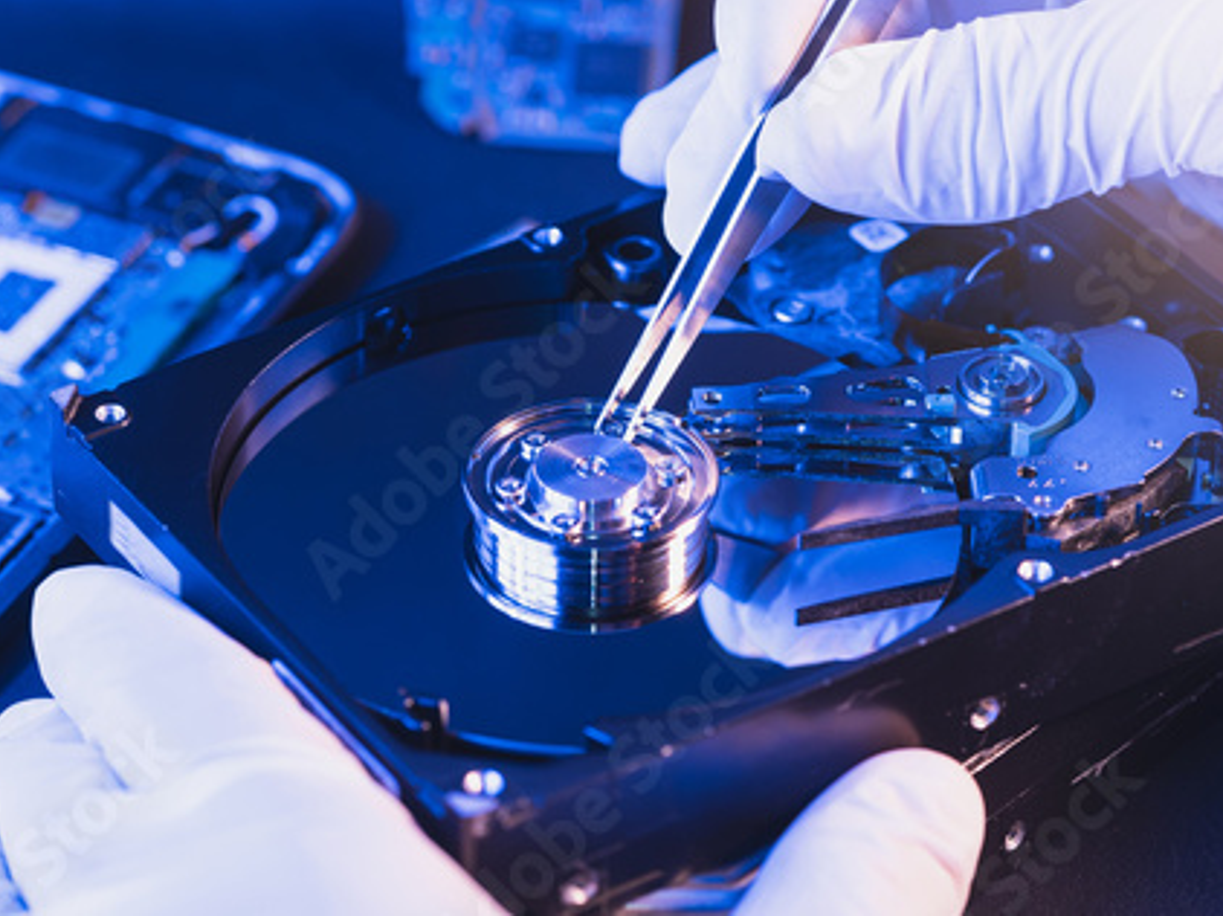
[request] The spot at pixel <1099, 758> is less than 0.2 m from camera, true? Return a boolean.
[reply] False
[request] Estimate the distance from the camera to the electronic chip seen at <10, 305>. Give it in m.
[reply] 0.370 m.
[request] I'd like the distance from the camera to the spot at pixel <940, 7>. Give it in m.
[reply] 0.352 m.
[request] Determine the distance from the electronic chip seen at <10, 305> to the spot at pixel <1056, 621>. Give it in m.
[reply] 0.164 m.
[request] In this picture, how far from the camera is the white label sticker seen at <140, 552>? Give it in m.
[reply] 0.294 m.
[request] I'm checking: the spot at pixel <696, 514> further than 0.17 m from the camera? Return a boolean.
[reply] True
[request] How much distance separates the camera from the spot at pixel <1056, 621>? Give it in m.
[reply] 0.272 m.
